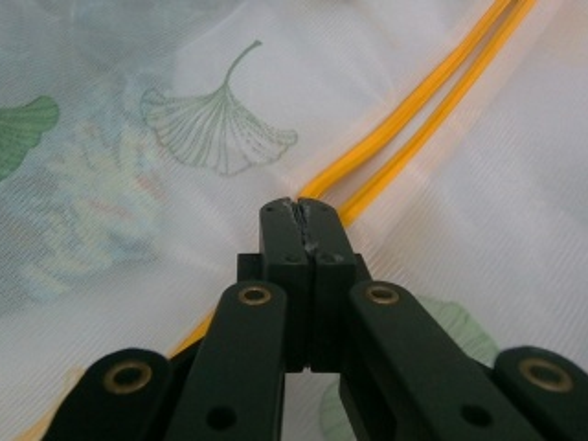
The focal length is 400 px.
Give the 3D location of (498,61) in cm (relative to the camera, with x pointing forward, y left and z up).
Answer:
(16.7, -8.4, 6.5)

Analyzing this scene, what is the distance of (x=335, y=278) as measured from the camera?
0.258 feet

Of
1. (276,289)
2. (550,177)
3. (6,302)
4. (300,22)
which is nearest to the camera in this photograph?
(276,289)

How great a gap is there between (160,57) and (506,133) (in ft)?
0.434

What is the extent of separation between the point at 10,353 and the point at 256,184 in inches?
3.53

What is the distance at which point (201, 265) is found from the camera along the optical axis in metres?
0.123

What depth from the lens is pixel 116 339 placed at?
11.3cm

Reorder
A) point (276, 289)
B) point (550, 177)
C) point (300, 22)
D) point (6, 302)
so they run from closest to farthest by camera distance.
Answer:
point (276, 289) < point (6, 302) < point (550, 177) < point (300, 22)

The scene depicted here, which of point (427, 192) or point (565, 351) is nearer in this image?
point (565, 351)

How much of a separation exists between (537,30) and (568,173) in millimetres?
72

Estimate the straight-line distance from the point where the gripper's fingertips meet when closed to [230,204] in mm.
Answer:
32

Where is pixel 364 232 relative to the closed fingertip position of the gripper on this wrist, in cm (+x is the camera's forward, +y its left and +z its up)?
(1.8, -2.0, 0.3)

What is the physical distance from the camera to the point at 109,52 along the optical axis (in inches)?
5.71

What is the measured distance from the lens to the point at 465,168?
144 millimetres

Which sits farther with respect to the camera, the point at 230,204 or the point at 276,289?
the point at 230,204

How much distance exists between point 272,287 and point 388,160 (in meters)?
0.086

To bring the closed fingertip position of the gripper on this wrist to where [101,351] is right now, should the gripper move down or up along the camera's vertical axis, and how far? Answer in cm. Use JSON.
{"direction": "down", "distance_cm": 3.1}

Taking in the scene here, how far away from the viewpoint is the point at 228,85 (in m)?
0.150

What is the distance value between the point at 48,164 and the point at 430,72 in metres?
0.146

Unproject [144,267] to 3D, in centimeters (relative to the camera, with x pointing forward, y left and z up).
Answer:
(12.2, 4.7, -1.5)

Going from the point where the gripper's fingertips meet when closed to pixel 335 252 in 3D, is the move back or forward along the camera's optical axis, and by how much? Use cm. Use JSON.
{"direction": "back", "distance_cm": 3.1}

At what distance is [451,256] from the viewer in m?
0.128

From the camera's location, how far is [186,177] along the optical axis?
133mm

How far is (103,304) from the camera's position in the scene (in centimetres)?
11.7

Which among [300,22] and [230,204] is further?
[300,22]

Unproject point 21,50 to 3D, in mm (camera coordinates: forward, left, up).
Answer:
(138, 99, 62)

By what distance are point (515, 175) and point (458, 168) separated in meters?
0.020
